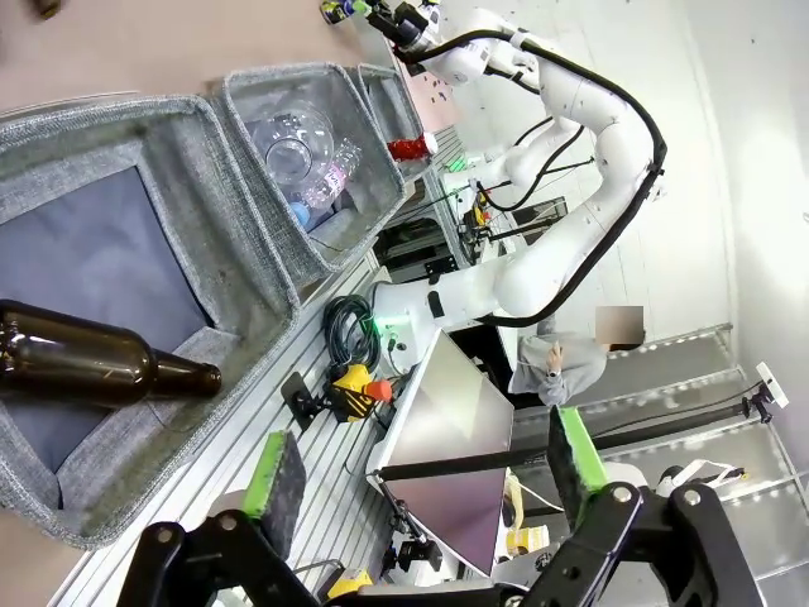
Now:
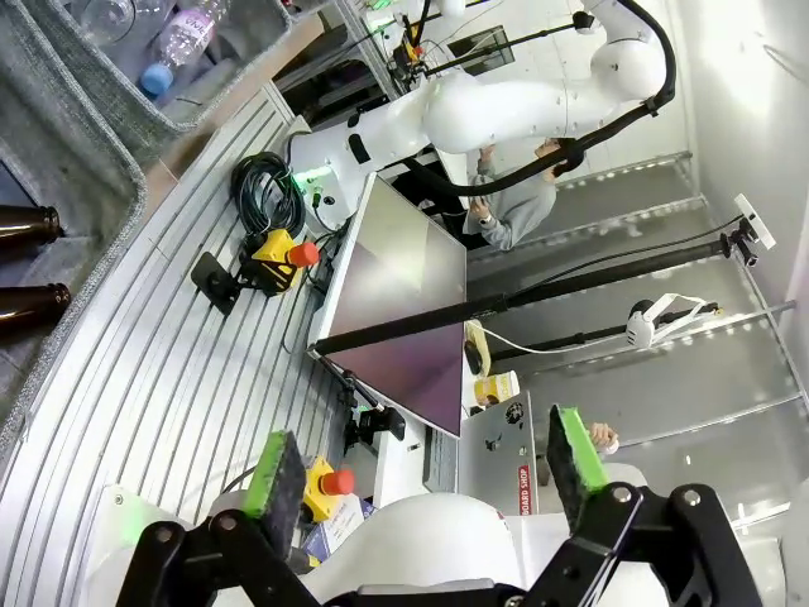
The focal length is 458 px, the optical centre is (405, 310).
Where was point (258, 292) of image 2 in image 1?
[331, 416]
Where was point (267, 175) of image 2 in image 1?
[353, 315]
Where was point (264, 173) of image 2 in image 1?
[351, 313]
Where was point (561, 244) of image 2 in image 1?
[600, 413]
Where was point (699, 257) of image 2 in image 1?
[723, 418]
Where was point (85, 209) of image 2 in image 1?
[234, 310]
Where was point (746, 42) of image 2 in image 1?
[787, 211]
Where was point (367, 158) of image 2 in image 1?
[441, 314]
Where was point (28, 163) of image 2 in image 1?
[192, 258]
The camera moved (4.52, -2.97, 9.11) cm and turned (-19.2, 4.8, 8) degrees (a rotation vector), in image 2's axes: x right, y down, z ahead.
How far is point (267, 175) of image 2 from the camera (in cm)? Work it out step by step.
In image 1: (353, 315)
Lens distortion: too large to triangulate
Estimated depth ≈ 75.5 cm
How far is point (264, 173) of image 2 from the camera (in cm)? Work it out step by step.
In image 1: (351, 313)
Lens distortion: too large to triangulate
Estimated depth ≈ 74.9 cm
